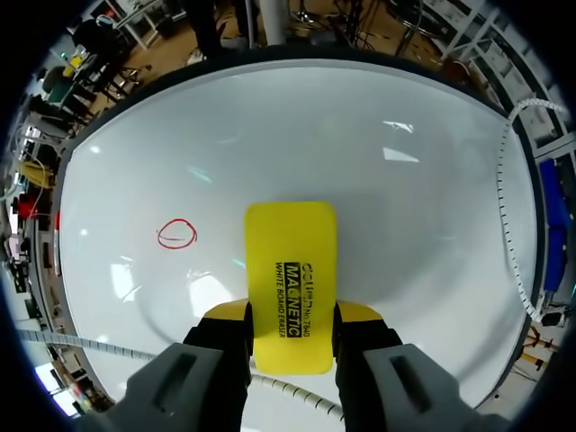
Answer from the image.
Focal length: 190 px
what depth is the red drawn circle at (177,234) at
12.8 centimeters
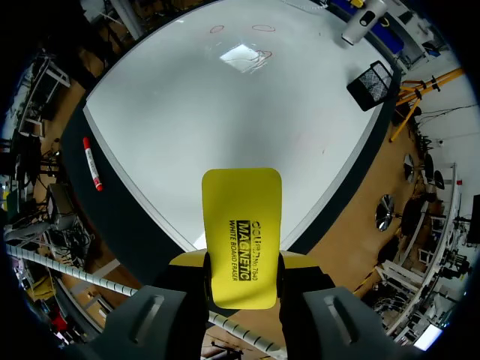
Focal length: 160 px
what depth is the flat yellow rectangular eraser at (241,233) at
8.5 centimeters
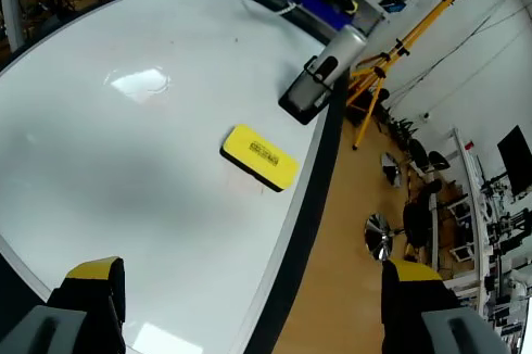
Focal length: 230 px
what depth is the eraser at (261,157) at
31.7 centimeters
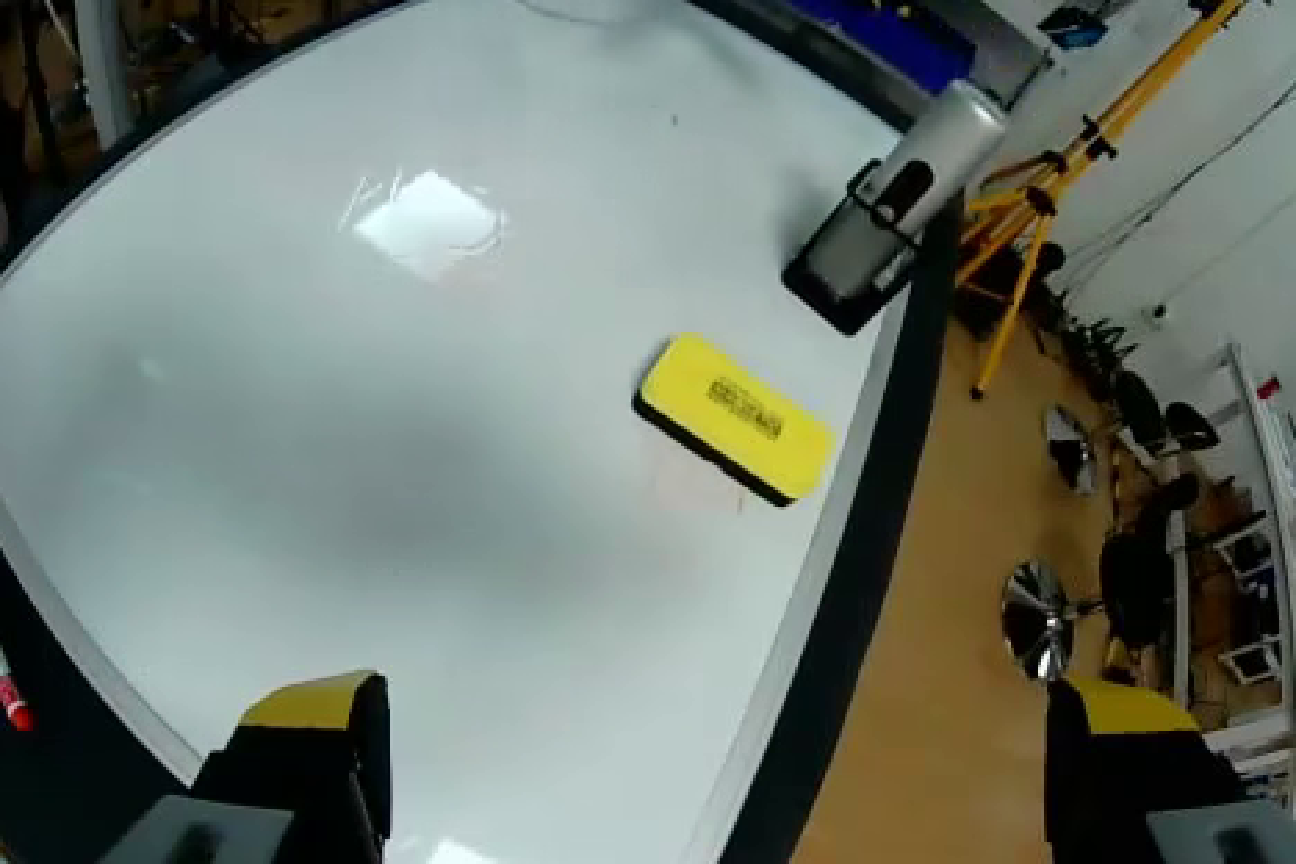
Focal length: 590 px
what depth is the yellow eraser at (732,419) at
31.6 centimeters
